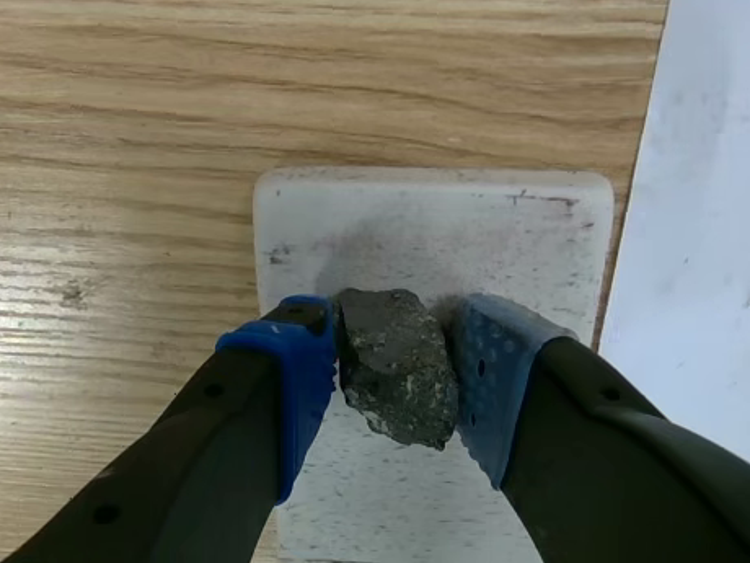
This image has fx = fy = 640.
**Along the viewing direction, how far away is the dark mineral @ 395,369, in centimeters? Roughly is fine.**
About 12 centimeters.

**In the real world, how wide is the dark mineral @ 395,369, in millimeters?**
About 21 millimeters.

